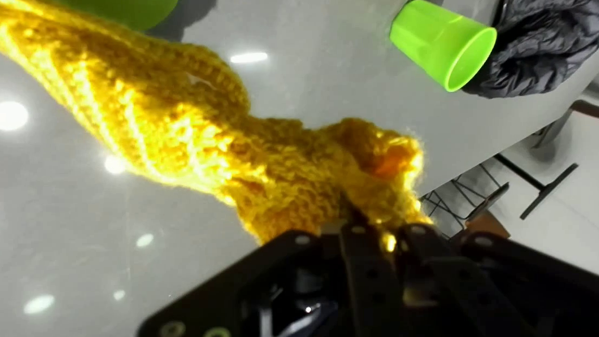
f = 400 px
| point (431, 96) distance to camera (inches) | 30.5 |
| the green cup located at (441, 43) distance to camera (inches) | 18.8 |
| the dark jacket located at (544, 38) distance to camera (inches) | 29.0 |
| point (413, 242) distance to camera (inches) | 4.8 |
